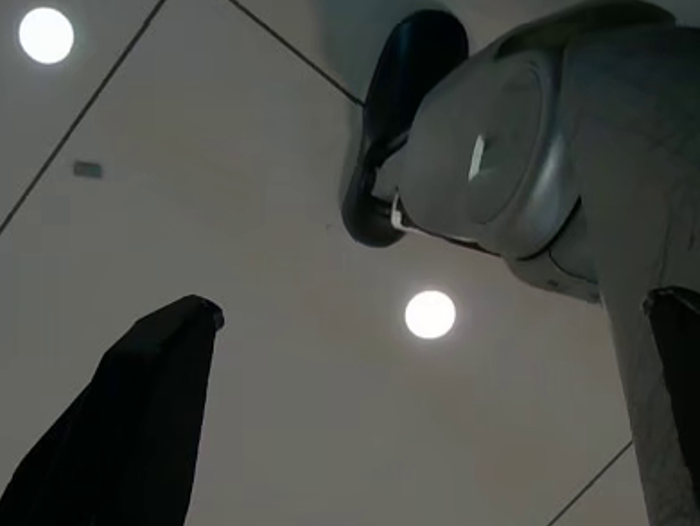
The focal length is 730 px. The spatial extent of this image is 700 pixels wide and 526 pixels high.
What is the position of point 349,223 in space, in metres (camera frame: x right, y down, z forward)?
(0.000, -0.033, 0.602)

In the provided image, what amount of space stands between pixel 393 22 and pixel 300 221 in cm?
18.2

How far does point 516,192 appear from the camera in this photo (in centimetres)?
23.7

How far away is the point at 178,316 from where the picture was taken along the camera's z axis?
10.0 cm

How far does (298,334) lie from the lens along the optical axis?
2.153 feet

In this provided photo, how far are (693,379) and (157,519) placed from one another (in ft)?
0.231

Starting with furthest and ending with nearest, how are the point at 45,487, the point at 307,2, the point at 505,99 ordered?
the point at 307,2 → the point at 505,99 → the point at 45,487

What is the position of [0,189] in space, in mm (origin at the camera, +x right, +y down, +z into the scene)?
(-288, -61, 605)

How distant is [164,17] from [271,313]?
0.263 metres

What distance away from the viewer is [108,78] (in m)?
0.577

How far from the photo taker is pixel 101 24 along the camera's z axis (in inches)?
22.13

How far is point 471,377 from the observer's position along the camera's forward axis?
0.678m

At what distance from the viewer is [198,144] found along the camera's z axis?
598mm

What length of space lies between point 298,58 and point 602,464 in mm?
480

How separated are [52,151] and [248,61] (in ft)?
0.581

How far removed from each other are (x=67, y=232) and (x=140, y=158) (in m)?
0.091

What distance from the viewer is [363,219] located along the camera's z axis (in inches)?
23.13

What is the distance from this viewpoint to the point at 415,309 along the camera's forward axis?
65.0 centimetres

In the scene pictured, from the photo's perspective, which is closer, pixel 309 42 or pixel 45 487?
pixel 45 487

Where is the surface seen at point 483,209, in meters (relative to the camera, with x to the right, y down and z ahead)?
(0.048, -0.019, 0.258)

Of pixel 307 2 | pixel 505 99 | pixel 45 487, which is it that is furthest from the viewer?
pixel 307 2

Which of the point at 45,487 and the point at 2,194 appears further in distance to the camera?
the point at 2,194

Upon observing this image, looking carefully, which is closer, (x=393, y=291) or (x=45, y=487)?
(x=45, y=487)
